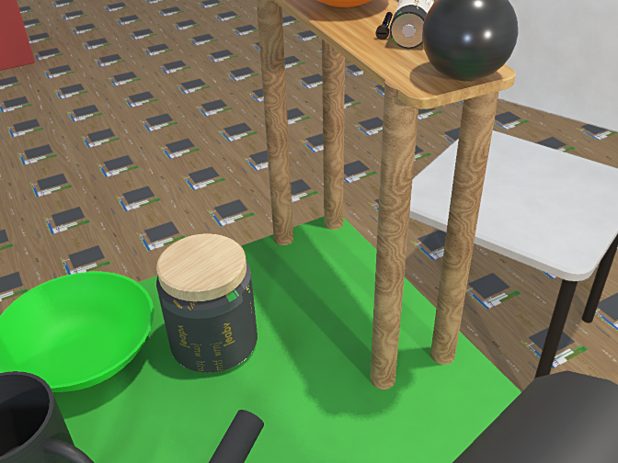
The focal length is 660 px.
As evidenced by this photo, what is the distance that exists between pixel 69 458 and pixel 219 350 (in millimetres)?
161

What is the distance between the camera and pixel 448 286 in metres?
0.549

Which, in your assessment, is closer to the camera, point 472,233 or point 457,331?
point 472,233

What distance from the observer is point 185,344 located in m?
0.581

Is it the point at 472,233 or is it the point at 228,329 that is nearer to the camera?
the point at 472,233

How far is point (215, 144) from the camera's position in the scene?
256.5cm

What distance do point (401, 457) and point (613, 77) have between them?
46.33 inches

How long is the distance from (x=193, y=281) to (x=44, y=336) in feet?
0.626

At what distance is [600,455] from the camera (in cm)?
21.7

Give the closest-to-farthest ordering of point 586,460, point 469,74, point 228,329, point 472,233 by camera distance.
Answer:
point 586,460 < point 469,74 < point 472,233 < point 228,329

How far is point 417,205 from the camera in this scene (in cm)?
143.7

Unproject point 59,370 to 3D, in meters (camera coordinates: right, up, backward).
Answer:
(-0.229, -0.128, -0.608)

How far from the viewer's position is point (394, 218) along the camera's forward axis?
0.470 m

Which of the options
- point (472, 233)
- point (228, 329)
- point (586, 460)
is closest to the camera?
point (586, 460)

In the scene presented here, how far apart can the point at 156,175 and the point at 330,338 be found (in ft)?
6.184

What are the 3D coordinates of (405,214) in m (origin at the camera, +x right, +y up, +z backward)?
(0.068, 0.012, -0.470)

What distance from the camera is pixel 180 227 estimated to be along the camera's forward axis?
2154 mm

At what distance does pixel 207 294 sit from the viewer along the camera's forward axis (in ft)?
1.787

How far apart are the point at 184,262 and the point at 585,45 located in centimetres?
118.4

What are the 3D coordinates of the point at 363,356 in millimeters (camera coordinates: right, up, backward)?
(51, -117, -617)

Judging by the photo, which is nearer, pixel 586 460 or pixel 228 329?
pixel 586 460

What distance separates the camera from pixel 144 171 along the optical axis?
2.426 m

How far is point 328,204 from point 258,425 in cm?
32.6
